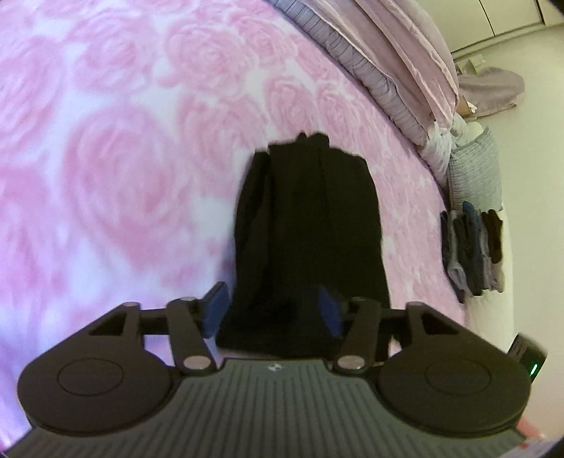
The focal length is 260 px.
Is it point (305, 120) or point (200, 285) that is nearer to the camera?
point (200, 285)

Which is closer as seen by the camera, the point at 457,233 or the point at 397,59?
the point at 397,59

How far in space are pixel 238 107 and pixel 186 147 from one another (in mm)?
95

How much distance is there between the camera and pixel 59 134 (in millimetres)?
144

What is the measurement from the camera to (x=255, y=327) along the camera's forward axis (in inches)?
7.79

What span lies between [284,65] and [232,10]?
0.448ft

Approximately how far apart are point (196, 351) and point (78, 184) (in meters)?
0.164

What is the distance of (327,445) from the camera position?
1.43 inches

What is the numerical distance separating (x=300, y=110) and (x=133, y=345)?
38.2 cm

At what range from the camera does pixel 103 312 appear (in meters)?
0.146

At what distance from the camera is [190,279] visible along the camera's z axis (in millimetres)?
201

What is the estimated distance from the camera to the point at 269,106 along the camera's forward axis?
0.323 m

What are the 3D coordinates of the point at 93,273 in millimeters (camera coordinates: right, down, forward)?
(-125, 30, 149)

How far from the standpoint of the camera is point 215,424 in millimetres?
41

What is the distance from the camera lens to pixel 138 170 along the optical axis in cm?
19.0

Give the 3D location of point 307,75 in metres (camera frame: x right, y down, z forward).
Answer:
(0.055, -0.272, 0.408)

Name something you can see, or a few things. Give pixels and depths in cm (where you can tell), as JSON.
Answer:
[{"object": "black folded garment", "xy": [310, 226]}, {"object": "pink rose-patterned blanket", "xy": [113, 169], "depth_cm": 17.5}, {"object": "grey striped cushion", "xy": [476, 173], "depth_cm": 84.5}, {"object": "green light", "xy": [533, 370]}]
